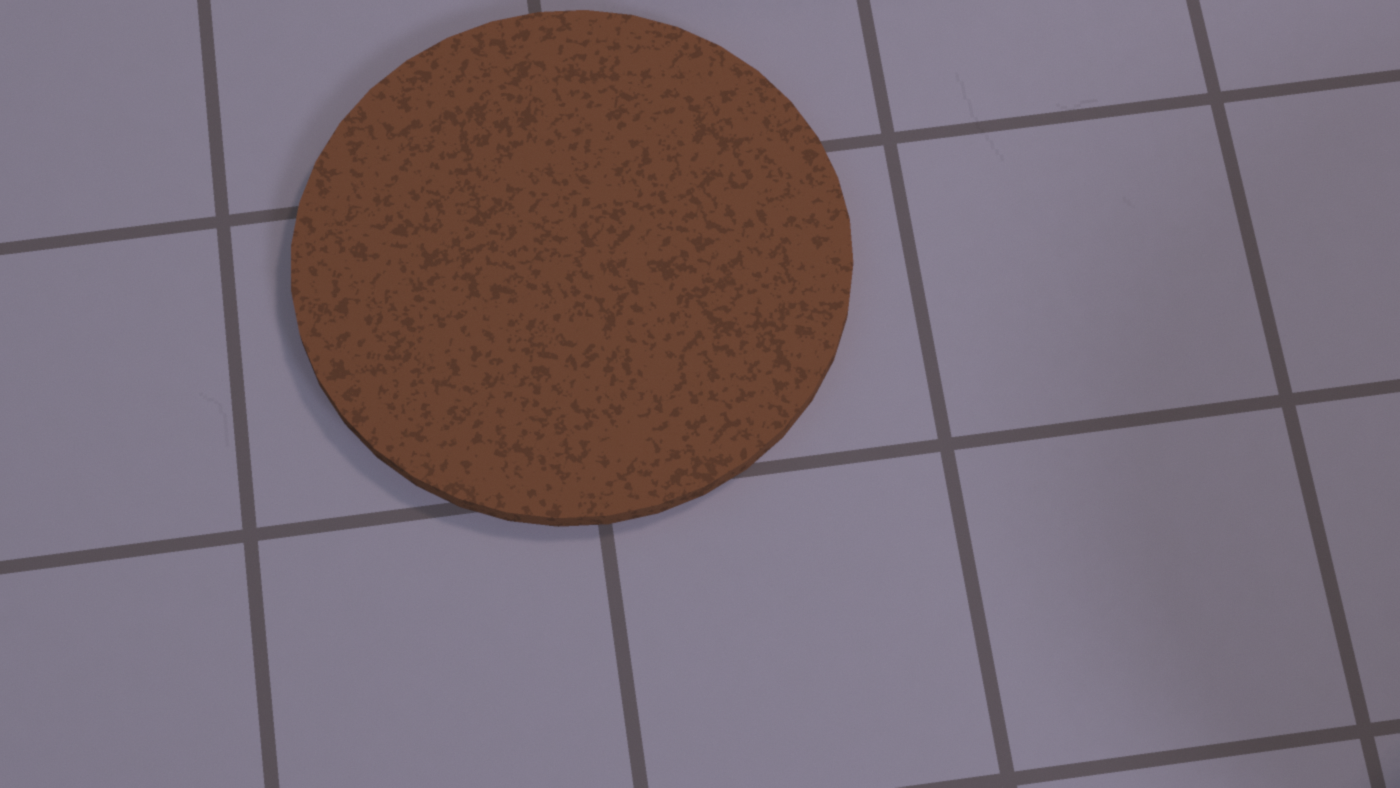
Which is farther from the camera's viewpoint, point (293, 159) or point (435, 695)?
point (293, 159)

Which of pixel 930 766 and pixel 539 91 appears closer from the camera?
pixel 930 766

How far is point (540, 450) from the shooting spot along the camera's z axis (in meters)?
0.492

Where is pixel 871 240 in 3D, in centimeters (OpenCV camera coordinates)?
(2.9, -2.6, 51.2)

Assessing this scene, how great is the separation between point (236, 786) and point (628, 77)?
14.0 centimetres

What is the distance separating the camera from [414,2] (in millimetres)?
530

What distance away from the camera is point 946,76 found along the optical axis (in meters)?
0.525

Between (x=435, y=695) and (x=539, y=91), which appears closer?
(x=435, y=695)

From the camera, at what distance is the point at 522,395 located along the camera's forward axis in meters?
0.496

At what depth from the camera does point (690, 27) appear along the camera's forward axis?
1.734ft

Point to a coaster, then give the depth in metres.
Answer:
(572, 268), 0.505 metres

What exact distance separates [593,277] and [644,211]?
0.015 metres

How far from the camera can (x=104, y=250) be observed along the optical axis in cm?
51.1

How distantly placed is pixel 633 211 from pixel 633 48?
32 millimetres

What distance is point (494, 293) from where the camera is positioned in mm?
504

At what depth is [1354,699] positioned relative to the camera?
0.480m

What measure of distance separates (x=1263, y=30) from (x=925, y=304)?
0.082m

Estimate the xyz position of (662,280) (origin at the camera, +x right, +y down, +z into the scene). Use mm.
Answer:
(-6, -19, 505)
